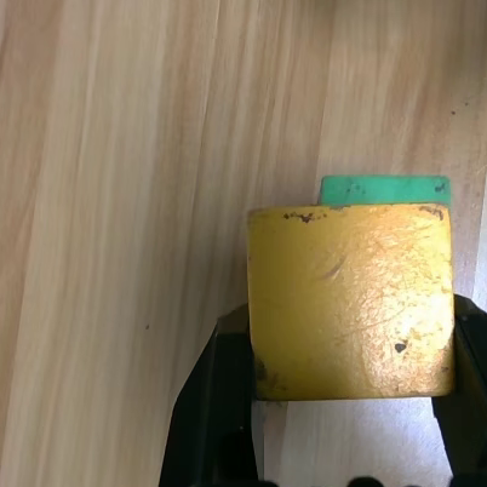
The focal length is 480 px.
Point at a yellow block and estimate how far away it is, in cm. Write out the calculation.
Position in the image: (353, 293)
Edges: (250, 305), (452, 298)
Apparent span = sqrt((452 - 250)^2 + (305 - 298)^2) = 202 px
True span: about 4.2 cm
Depth = focal length * true span / apparent span = 480 * 4.2 / 202 = 10.0 cm
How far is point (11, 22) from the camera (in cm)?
24.4
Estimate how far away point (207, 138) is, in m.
0.24
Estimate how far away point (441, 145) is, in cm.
22.9
